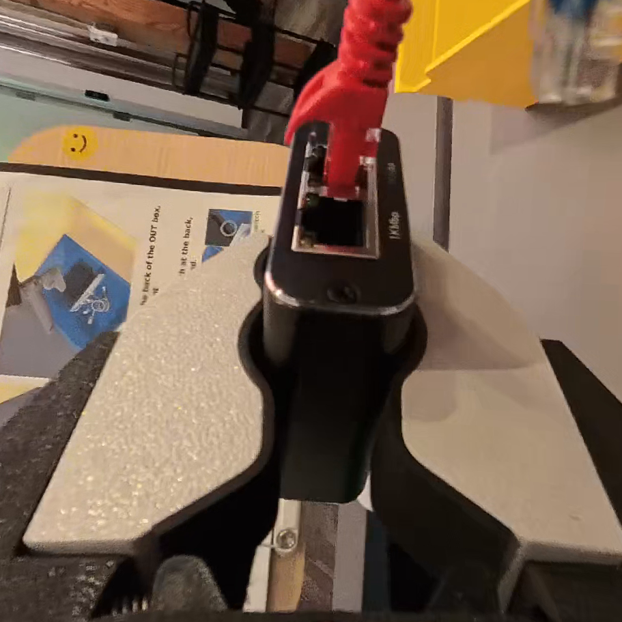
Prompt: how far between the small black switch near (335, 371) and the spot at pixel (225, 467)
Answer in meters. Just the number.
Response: 0.022

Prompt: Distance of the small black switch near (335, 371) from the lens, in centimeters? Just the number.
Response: 8.5

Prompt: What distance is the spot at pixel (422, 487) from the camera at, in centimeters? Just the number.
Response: 7.1

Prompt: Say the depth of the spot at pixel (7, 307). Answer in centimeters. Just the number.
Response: 37.9

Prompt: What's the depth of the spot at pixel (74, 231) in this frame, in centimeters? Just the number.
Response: 38.6

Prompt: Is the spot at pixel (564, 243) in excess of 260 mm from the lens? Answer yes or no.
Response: yes

